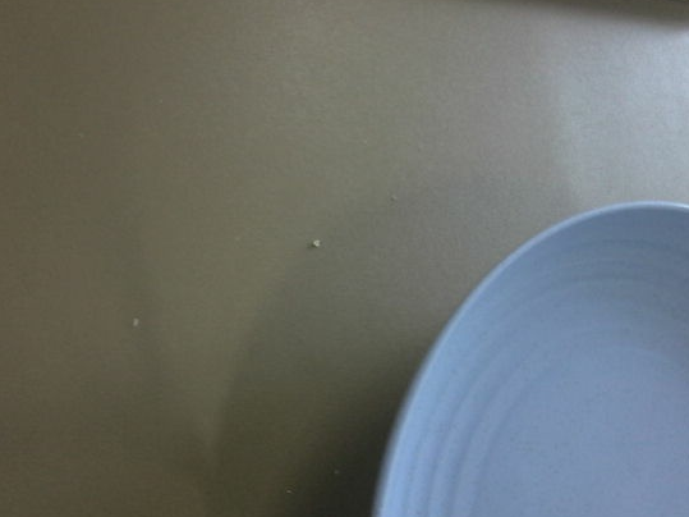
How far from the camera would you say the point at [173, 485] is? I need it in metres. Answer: Around 0.170 m.
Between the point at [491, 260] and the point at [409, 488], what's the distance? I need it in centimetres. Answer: Around 9.2 cm.
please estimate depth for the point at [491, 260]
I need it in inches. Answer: Around 9.1 in.
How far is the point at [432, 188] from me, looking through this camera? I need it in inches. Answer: Around 8.9 in.
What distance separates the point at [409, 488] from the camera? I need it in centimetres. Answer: Around 18.5 cm.
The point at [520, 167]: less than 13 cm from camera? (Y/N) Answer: N.
